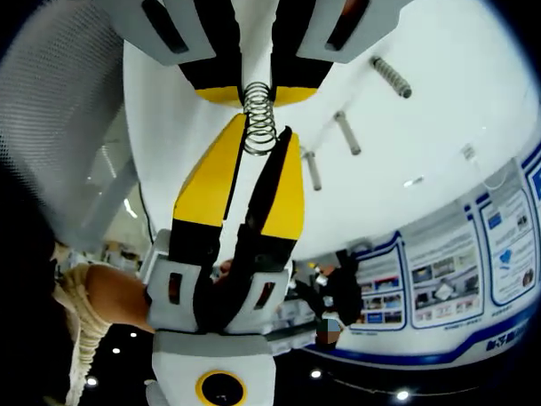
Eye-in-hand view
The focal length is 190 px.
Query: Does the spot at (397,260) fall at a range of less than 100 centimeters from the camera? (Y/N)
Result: N
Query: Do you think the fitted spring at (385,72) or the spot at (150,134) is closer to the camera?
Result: the fitted spring at (385,72)
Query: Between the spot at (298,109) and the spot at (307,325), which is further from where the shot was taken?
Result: the spot at (307,325)
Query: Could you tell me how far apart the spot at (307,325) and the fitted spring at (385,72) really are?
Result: 338.1 centimeters
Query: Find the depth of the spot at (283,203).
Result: 8.0 centimeters
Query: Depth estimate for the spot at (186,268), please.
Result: 7.6 centimeters
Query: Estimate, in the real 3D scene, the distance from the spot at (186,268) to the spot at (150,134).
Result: 19.9 centimeters
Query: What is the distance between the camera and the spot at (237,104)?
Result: 9.8 centimeters
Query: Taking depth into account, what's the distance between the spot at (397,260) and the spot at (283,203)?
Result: 239.7 centimeters
